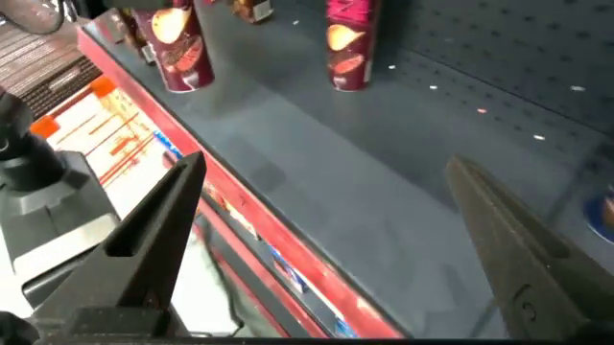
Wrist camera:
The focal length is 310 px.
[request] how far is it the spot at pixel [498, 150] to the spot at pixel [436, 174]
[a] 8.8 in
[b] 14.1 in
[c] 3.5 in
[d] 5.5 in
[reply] [c] 3.5 in
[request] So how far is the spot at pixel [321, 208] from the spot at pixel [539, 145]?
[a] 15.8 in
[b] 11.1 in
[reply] [b] 11.1 in
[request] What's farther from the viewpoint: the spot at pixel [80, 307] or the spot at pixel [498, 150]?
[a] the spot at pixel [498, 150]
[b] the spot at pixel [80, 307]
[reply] [a] the spot at pixel [498, 150]
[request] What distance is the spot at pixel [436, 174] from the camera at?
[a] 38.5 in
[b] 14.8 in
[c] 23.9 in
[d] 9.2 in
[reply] [b] 14.8 in
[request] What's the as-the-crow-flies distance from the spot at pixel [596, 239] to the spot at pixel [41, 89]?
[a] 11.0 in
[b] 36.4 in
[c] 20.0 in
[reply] [b] 36.4 in
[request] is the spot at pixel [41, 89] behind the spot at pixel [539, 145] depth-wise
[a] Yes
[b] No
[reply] [a] Yes
